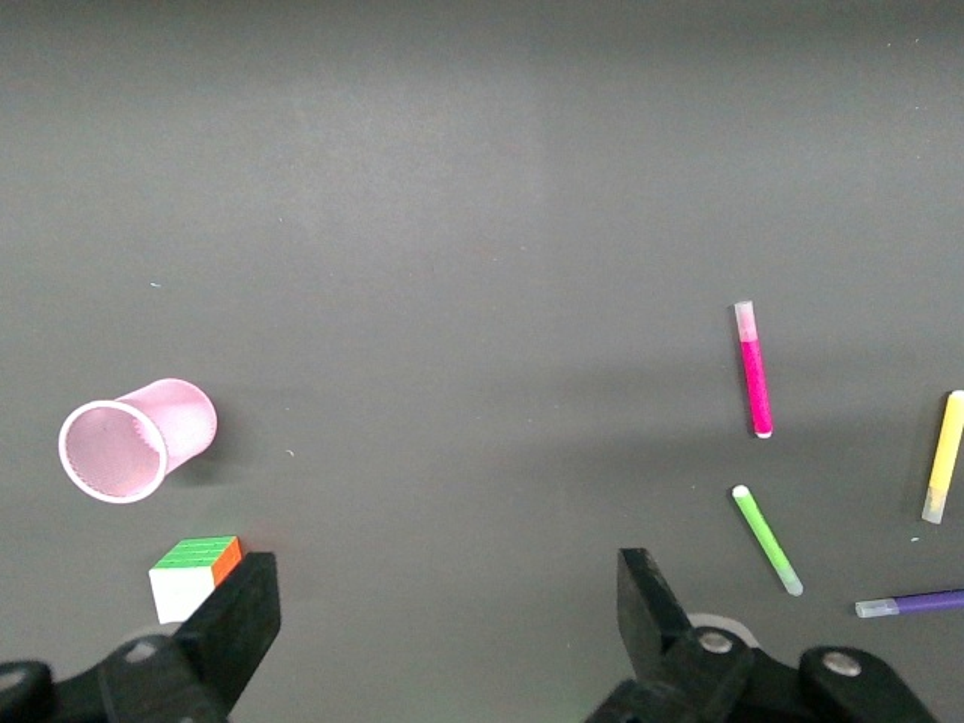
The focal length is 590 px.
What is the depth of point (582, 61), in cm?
49.3
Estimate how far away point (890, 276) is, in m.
0.522
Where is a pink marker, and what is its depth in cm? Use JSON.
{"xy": [750, 350], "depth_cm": 53.2}
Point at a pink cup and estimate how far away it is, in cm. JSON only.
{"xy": [125, 443], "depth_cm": 53.1}
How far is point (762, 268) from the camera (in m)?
0.525
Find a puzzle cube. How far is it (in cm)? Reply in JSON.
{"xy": [186, 576], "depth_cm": 54.5}
